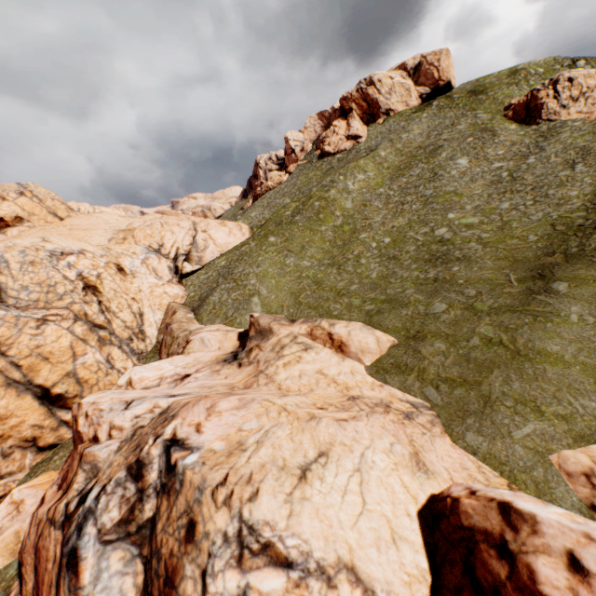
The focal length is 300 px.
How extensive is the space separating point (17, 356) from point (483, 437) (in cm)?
2901

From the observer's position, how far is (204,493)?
8.04 meters

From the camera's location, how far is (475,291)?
20.5 m

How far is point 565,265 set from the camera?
18562mm

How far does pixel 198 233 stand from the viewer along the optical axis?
43.2 metres

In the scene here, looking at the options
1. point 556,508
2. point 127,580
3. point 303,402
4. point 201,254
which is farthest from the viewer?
point 201,254

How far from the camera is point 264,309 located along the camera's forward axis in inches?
1126

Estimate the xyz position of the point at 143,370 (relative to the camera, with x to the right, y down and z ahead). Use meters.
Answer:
(-10.89, 5.10, 21.06)

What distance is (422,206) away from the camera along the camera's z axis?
120ft

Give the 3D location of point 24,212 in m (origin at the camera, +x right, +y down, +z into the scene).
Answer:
(-37.15, -11.58, 40.50)

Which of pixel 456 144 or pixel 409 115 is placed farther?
pixel 409 115

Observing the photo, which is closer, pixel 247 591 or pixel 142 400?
pixel 247 591

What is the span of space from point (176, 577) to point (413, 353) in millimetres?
14949

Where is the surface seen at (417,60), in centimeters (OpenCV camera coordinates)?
(2796, -5559, 6962)

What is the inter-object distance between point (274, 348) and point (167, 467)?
34.2ft

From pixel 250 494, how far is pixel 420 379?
1119 centimetres

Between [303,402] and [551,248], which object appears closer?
[303,402]

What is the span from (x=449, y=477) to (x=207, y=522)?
7.89 meters

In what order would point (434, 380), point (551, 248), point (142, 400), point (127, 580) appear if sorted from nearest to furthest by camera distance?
point (127, 580)
point (142, 400)
point (434, 380)
point (551, 248)

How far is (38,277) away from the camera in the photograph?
77.5 feet

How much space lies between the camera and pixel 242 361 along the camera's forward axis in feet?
65.2

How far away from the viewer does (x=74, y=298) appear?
80.6 ft

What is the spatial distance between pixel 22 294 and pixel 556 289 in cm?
3664
